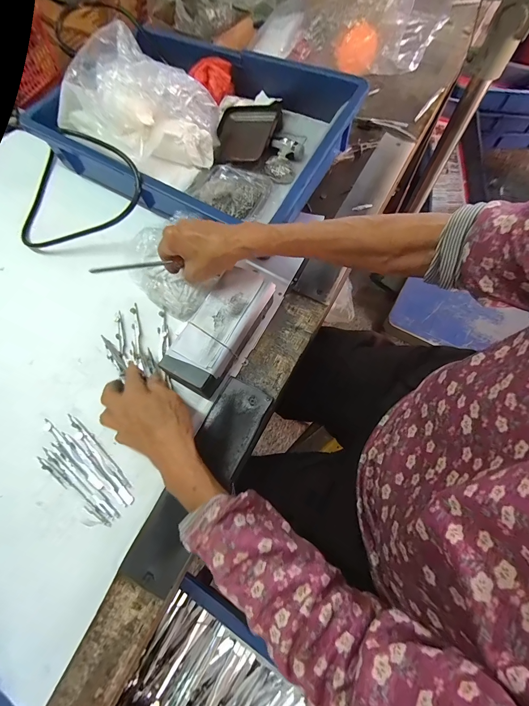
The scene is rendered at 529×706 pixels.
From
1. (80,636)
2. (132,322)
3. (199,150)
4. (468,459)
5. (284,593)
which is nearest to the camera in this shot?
(284,593)

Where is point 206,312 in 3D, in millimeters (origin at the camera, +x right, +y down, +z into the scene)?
(-66, -46, 349)

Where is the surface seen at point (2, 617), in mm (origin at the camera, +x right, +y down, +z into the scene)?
(-243, 245, 283)

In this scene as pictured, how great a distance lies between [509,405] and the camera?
0.217 meters

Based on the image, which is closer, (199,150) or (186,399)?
(186,399)

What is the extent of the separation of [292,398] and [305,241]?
1.183ft

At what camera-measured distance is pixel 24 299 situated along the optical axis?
42.2 cm

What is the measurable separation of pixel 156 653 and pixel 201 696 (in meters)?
0.070

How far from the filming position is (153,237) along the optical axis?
0.412 metres

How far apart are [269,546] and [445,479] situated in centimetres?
15.6

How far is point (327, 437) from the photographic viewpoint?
0.524 meters

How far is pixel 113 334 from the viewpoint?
39.1cm

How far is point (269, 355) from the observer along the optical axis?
1.235ft

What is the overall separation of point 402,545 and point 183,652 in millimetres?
321

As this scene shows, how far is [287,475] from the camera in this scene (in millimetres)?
487

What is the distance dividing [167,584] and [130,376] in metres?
0.200

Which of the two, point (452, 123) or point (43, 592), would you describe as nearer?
point (43, 592)

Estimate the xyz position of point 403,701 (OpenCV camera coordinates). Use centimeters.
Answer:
(7.7, 19.3, 17.0)

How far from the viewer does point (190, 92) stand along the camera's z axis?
1.366ft

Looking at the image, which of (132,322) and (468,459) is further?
(132,322)

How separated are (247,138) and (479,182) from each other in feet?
4.420

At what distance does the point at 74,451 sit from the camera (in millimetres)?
338

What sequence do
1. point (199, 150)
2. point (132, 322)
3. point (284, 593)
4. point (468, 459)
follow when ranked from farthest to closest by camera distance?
1. point (199, 150)
2. point (132, 322)
3. point (468, 459)
4. point (284, 593)
